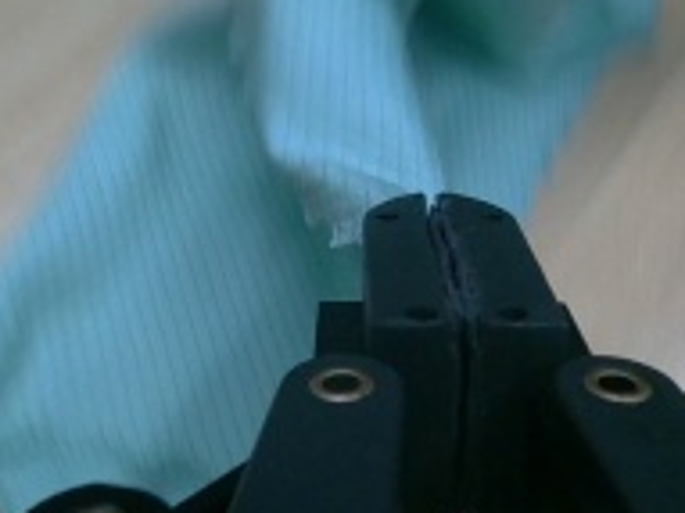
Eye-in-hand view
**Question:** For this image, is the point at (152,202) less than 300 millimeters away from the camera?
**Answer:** yes

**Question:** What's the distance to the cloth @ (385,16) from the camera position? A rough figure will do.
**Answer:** Somewhere near 156 millimeters.

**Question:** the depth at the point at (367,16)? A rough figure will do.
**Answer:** It's roughly 151 millimeters from the lens.

